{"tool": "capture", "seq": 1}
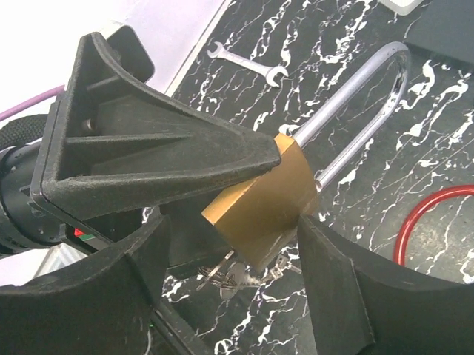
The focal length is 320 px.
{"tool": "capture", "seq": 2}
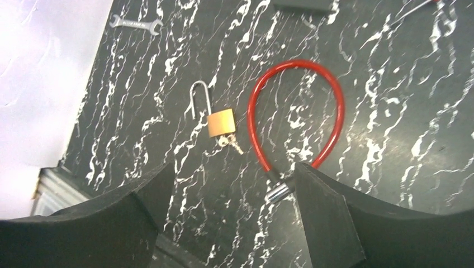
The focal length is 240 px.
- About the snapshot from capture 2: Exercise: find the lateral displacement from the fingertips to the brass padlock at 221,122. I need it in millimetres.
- Left 21 millimetres
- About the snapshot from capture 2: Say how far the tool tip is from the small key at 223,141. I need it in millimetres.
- 320 millimetres
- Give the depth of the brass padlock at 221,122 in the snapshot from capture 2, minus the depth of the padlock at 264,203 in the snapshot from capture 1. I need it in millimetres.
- 344 millimetres
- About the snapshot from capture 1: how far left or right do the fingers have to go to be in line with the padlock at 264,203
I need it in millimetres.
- Right 18 millimetres
